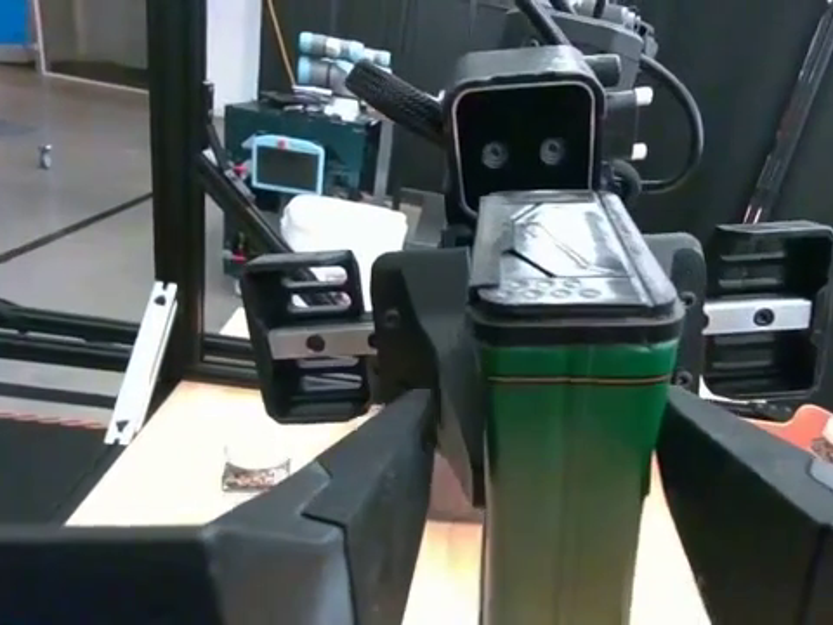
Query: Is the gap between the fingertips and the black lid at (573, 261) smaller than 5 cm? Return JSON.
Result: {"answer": true}
